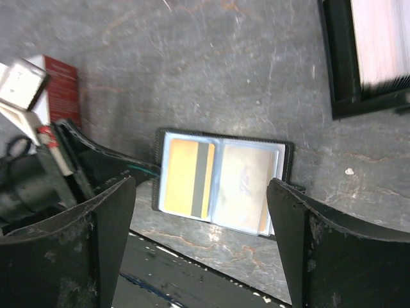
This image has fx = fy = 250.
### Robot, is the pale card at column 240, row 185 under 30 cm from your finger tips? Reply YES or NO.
YES

